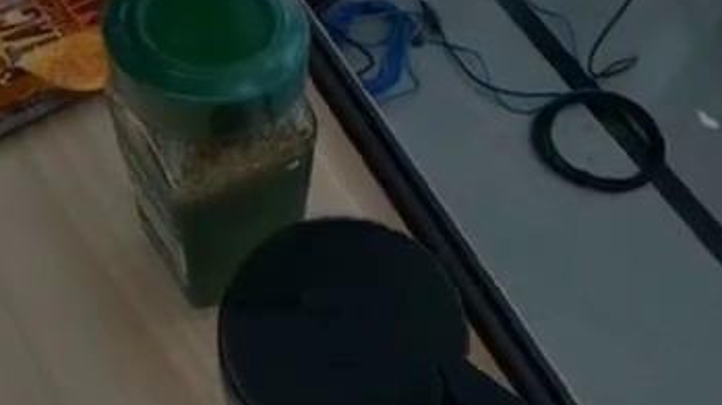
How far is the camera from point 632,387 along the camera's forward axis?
1244mm

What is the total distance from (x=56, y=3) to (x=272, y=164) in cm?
15.3

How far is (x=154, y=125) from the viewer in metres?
0.16

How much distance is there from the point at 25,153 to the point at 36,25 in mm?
53

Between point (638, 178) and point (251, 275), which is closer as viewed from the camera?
point (251, 275)

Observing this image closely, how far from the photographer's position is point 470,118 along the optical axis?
1.52 meters

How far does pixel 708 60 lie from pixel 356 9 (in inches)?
35.68

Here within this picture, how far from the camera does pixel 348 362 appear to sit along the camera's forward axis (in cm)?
11.5

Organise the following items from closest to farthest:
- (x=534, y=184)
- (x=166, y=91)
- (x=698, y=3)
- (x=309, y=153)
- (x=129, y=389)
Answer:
1. (x=166, y=91)
2. (x=309, y=153)
3. (x=129, y=389)
4. (x=534, y=184)
5. (x=698, y=3)

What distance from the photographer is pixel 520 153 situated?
1.49m

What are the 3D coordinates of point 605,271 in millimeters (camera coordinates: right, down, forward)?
(499, 142, 1366)

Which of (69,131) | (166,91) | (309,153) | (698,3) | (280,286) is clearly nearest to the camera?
(280,286)

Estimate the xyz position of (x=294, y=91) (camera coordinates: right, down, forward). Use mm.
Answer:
(-16, -26, 163)

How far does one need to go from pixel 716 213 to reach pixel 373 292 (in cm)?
157.5

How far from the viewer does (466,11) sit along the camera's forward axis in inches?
66.60

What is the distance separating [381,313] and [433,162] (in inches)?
52.53

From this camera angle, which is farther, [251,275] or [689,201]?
[689,201]

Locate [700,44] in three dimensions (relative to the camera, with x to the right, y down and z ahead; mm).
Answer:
(875, -406, 1765)

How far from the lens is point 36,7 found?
27.0 cm

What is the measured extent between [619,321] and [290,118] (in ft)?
4.22

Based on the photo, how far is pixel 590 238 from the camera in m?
1.40

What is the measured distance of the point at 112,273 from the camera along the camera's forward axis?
23.0 cm
